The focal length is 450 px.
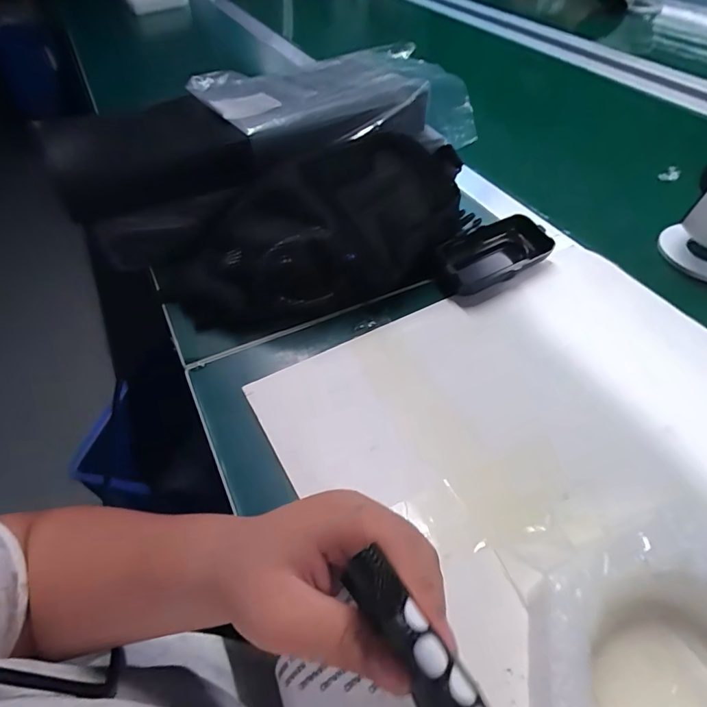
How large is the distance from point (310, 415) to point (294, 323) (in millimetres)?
84

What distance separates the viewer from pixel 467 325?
38.4 centimetres

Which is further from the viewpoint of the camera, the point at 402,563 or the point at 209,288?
the point at 209,288

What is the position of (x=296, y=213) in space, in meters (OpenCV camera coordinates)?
(-0.048, -0.119, 0.383)

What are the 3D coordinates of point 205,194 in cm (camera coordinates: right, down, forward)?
(-13.3, -14.4, 40.6)

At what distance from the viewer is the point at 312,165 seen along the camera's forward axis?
40.3cm

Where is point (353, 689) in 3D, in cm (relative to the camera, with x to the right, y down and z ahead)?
(0.0, 14.5, 19.5)

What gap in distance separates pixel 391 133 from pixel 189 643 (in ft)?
1.60

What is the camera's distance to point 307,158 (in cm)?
40.2

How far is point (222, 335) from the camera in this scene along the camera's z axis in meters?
0.37

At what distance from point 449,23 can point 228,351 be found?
89.7 cm

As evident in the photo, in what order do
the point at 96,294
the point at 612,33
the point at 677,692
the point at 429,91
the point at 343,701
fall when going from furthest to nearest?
1. the point at 612,33
2. the point at 96,294
3. the point at 429,91
4. the point at 677,692
5. the point at 343,701

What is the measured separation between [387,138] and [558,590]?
1.273 ft

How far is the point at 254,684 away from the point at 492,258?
0.41 metres

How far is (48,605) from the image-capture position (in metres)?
0.26

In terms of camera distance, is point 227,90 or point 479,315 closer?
point 479,315

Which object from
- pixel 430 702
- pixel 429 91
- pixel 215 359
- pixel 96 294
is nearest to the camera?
pixel 430 702

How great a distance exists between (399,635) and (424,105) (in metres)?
0.48

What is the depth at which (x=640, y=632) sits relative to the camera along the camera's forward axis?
0.23m

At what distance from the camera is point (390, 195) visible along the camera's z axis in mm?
390

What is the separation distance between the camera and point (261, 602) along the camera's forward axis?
0.577 ft

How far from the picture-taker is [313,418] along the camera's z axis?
13.31 inches

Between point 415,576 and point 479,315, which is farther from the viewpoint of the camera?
point 479,315
